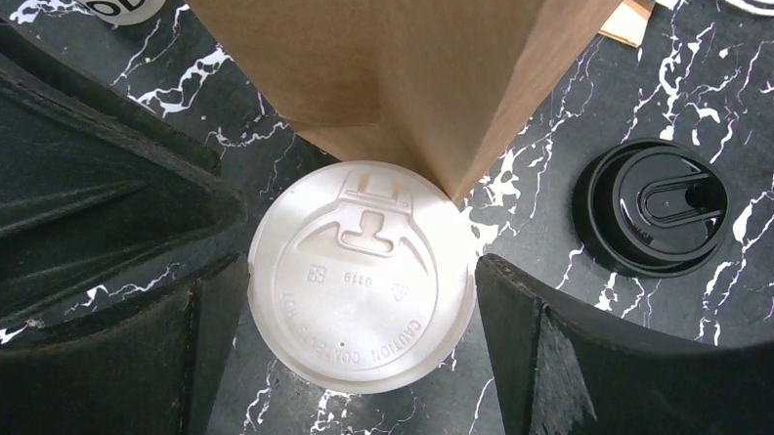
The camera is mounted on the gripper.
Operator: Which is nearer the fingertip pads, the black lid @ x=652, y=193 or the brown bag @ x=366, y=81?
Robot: brown bag
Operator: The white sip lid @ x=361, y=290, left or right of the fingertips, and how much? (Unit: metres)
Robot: right: 0.001
